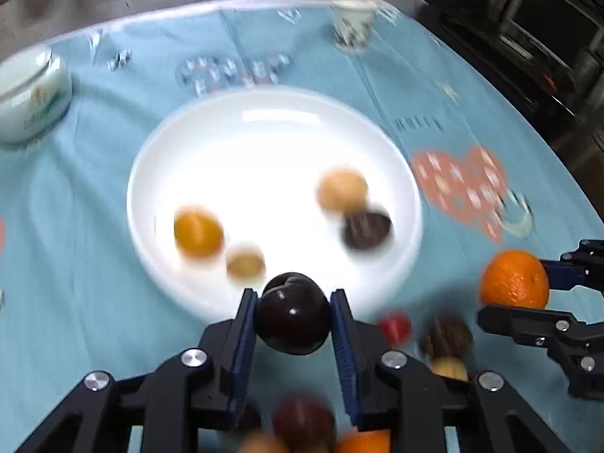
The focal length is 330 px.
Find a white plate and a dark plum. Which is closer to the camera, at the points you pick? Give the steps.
White plate: at (207, 132), depth ≈ 31.4 cm
Dark plum: at (291, 322), depth ≈ 10.8 cm
Compare the depths: 10.8 < 31.4
Closer to the camera: dark plum
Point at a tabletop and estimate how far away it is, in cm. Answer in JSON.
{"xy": [44, 206], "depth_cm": 25.4}
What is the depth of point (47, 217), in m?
0.247
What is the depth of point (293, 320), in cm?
10.8
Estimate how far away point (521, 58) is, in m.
0.848
